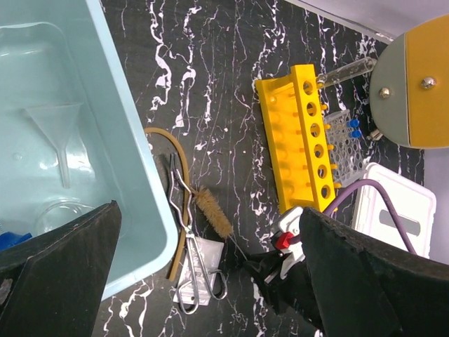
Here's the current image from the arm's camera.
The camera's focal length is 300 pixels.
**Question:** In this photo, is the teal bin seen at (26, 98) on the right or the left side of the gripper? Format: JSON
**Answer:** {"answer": "left"}

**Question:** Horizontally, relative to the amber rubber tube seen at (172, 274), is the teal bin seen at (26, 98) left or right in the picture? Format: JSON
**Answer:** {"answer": "left"}

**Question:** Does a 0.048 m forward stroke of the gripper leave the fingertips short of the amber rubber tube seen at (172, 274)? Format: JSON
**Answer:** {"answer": true}

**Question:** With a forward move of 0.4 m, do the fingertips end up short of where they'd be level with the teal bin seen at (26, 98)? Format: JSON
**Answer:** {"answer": false}

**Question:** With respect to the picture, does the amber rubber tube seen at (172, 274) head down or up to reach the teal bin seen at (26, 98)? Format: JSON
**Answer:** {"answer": "up"}

